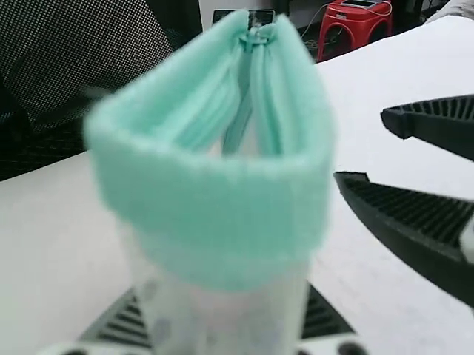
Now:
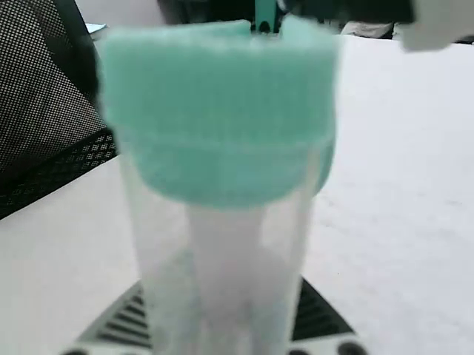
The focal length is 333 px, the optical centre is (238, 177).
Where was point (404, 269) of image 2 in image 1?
out of view
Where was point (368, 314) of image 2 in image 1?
[457, 341]
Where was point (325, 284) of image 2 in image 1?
[416, 300]
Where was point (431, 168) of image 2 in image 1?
out of view
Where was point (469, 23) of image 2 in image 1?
out of view
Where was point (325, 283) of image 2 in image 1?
[416, 300]
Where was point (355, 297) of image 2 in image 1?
[446, 322]
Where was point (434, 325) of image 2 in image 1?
out of view
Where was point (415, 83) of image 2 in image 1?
out of view
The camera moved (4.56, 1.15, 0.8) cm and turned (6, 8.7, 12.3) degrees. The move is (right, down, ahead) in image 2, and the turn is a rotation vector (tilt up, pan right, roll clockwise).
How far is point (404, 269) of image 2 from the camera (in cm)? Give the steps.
Same point in image 1: out of view, so can't triangulate
Depth ≈ 23.1 cm
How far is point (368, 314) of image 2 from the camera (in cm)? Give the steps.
Same point in image 1: (457, 341)
Lens distortion: small
Corrected for the turn = (457, 341) rotated by (-6, -8.7, -12.3) degrees = (430, 325)
Disparity in x = 430 - 368 = 62 px
Pixels from centre = 430 - 238 = 192 px
Depth = (focal length · move right - pixels from centre · move ahead) / disparity = (333 · 4.56 - 192 · 0.8) / 62 = (1518.48 - 153.6) / 62 = 1364.88 / 62 = 22.0 cm
